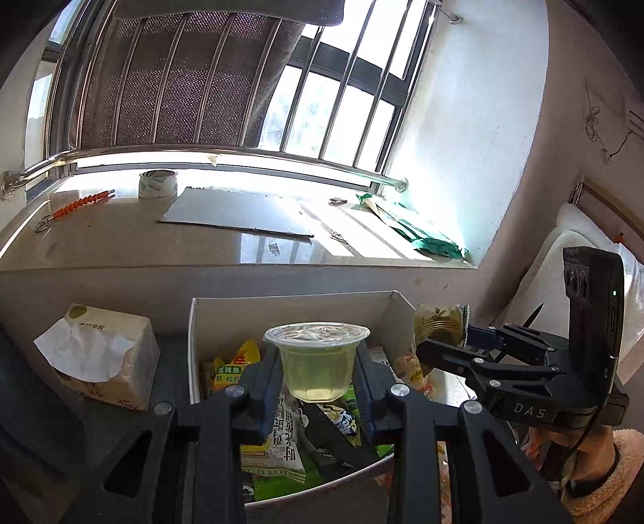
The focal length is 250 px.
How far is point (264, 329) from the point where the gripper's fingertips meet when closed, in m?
0.18

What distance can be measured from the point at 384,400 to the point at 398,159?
3.300 ft

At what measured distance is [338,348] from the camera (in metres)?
0.10

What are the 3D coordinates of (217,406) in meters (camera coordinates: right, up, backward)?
(-0.032, -0.040, -0.067)

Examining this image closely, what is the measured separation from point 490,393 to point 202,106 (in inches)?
29.87

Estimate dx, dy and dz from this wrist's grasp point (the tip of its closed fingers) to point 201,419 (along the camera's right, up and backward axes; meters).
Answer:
(-0.034, -0.007, 0.071)

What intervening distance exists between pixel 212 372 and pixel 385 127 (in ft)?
3.09

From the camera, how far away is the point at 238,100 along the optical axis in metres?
0.52

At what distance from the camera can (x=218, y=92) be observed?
18.79 inches

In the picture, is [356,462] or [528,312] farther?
[528,312]

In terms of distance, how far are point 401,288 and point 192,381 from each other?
430 millimetres

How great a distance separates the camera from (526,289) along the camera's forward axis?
0.58 m

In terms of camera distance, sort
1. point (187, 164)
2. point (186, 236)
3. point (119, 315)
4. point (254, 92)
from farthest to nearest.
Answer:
point (187, 164) → point (254, 92) → point (186, 236) → point (119, 315)

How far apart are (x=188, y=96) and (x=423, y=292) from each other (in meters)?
0.78

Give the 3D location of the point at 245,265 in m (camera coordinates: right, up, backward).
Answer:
(-0.095, 0.018, -0.320)

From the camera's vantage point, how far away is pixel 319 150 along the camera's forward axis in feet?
2.27

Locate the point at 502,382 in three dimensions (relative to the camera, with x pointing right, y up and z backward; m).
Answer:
(0.102, -0.057, -0.100)

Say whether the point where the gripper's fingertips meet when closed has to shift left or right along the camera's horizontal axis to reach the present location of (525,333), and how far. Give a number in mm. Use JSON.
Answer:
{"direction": "right", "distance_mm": 191}

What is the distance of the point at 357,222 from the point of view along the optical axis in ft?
1.96

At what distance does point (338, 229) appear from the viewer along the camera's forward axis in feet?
1.71

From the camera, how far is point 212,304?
9.71 inches

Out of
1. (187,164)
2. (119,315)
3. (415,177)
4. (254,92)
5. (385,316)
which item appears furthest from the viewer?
(415,177)

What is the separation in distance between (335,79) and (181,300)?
71.8cm

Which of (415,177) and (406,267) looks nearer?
(406,267)

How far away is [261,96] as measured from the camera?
53.5 cm

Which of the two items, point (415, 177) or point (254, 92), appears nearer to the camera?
point (254, 92)

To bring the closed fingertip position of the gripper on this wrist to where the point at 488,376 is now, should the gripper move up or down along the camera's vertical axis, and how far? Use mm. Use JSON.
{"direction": "down", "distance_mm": 23}
